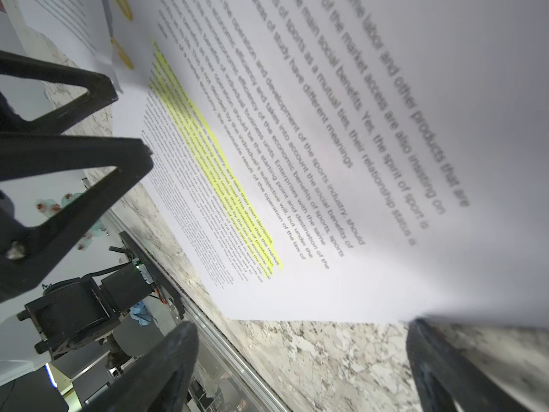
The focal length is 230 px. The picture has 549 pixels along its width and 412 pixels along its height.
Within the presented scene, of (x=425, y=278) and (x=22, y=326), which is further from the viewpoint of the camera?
(x=22, y=326)

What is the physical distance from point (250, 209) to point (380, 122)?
87 millimetres

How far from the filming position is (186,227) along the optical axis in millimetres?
222

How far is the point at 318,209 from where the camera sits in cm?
10.1

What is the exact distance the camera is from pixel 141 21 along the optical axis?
13.3cm

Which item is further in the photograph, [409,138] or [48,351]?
[48,351]

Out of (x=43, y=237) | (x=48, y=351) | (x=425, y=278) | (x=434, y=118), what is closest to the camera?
(x=434, y=118)

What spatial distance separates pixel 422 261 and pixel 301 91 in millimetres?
71

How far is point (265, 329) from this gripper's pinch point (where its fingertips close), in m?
0.12

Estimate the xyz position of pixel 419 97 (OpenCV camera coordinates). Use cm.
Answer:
(4.0, -2.8, 5.9)

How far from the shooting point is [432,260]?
0.07 metres

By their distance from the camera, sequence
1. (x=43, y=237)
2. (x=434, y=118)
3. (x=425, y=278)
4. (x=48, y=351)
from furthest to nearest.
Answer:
(x=48, y=351) > (x=43, y=237) > (x=425, y=278) > (x=434, y=118)

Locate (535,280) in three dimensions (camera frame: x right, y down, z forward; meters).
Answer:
(0.072, 0.019, 0.057)

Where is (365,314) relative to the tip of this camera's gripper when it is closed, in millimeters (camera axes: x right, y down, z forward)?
(34, -1, 13)

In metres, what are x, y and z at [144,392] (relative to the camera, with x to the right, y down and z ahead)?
(-0.038, 0.052, 0.073)

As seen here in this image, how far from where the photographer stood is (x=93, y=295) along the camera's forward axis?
0.41 m

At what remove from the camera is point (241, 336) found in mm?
249

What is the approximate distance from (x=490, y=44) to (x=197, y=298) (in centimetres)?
33.2

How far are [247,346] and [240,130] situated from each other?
22.1cm

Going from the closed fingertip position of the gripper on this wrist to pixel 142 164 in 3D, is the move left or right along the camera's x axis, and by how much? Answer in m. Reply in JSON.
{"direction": "left", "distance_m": 0.073}

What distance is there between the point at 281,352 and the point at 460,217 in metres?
0.18

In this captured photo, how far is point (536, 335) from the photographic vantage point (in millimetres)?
61

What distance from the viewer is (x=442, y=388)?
0.247ft

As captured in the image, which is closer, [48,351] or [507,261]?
[507,261]

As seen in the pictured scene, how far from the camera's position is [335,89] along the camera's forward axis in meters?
0.07

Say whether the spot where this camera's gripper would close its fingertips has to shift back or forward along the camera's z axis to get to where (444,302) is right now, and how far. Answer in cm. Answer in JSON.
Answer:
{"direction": "back", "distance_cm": 1.7}

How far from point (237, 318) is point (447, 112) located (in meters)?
0.23
